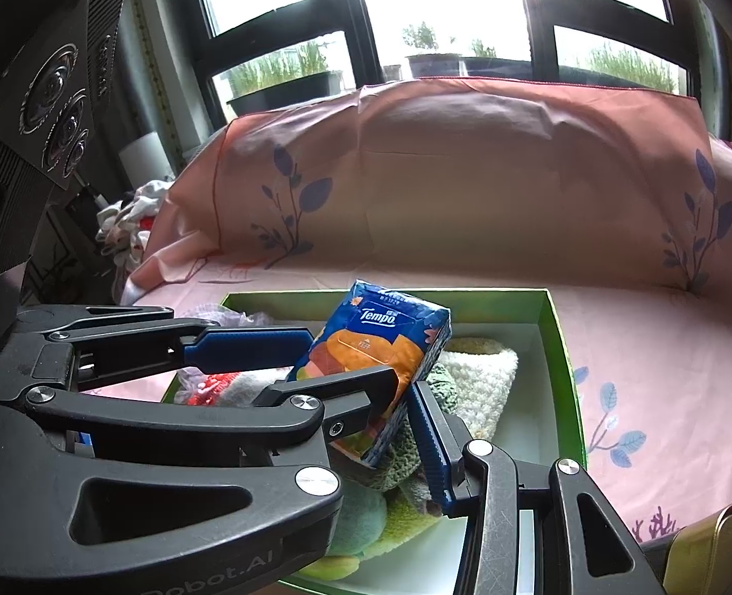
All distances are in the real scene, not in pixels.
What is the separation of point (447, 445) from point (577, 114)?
1.342 ft

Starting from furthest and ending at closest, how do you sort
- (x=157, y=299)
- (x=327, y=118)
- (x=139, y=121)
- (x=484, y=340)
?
(x=139, y=121) → (x=157, y=299) → (x=327, y=118) → (x=484, y=340)

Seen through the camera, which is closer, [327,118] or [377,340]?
[377,340]

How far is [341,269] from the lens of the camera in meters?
0.39

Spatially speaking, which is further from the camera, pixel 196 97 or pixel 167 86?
pixel 196 97

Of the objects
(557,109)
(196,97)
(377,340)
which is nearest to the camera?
(377,340)

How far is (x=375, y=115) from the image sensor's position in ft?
1.15

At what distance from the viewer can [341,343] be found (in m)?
0.13

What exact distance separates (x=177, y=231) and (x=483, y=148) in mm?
485

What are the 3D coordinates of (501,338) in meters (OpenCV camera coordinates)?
(0.106, 0.031, 0.227)

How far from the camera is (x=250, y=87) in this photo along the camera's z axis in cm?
96.9

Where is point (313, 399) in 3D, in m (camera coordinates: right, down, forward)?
(-0.013, 0.026, 0.075)

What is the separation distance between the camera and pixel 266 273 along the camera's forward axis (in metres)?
0.41

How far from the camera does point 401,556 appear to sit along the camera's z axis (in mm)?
143

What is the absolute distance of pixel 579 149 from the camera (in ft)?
0.89

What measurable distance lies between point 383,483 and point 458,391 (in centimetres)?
7.0

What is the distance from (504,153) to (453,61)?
2.715 ft

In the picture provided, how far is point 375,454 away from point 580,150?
37.7cm

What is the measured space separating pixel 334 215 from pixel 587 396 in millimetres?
366

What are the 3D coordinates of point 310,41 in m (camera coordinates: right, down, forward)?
(-0.176, -0.887, 0.793)

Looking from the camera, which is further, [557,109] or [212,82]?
[212,82]

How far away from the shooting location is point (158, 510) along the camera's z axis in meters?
0.03

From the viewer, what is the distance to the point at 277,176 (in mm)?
415
